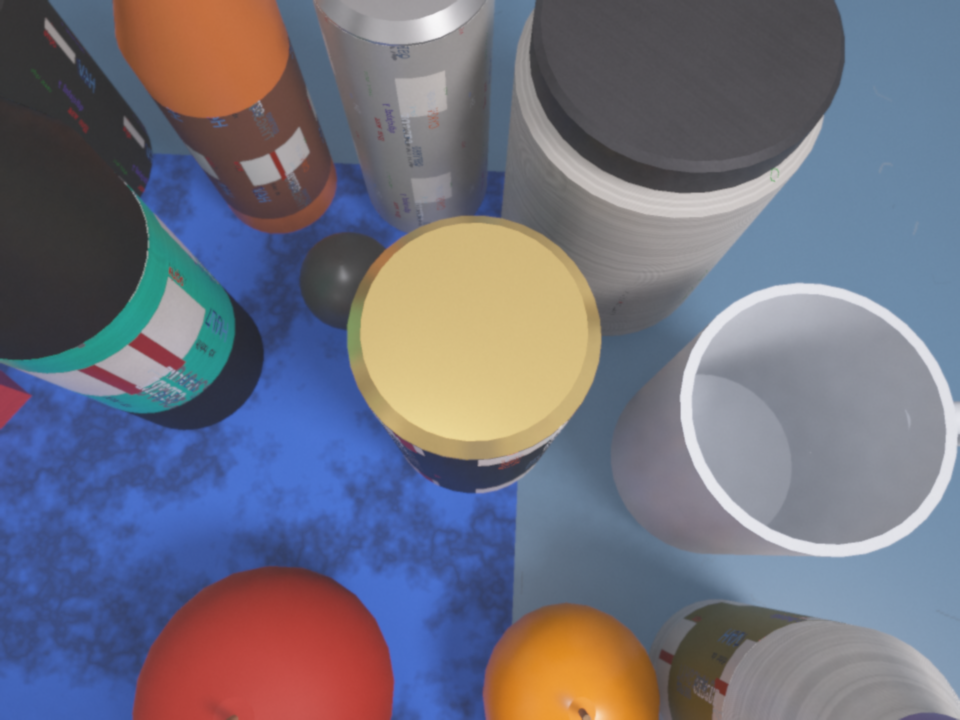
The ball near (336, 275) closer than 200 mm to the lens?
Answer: no
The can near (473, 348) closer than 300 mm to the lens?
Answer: yes
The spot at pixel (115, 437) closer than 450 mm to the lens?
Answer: yes
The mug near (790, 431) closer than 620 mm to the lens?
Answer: yes
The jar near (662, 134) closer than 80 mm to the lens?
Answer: no
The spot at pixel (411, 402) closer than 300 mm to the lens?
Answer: yes
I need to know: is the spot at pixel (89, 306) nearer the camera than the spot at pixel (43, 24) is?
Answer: yes
